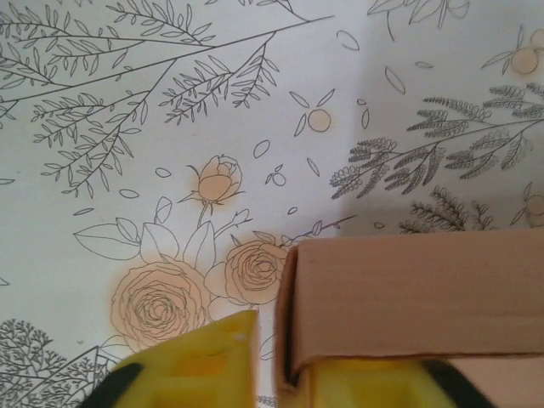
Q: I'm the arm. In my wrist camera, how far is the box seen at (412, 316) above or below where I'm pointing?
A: up by 1.5 centimetres
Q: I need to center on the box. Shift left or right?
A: right
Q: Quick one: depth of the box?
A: 7.7 centimetres
